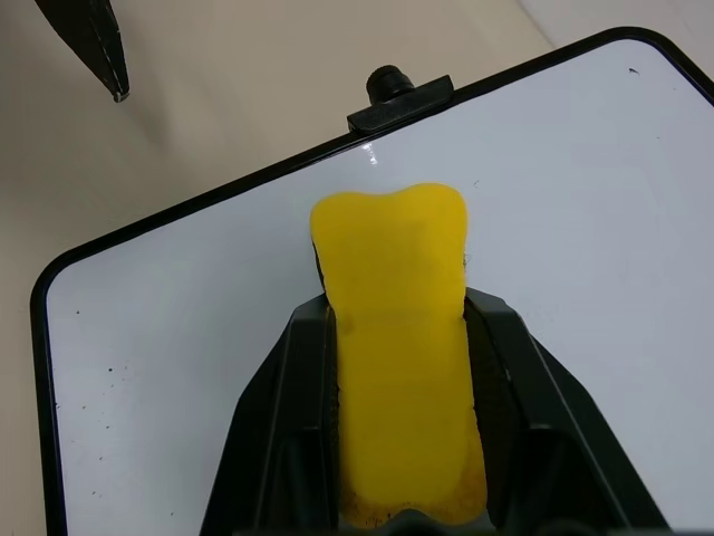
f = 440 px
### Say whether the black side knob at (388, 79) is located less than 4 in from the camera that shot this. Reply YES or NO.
NO

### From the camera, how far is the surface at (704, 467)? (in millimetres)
90 mm

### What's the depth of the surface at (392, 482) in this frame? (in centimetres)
7.9 cm

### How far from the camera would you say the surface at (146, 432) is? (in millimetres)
100 mm

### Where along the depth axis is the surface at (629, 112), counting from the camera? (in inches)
4.6 in

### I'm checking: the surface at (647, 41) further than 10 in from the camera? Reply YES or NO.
NO

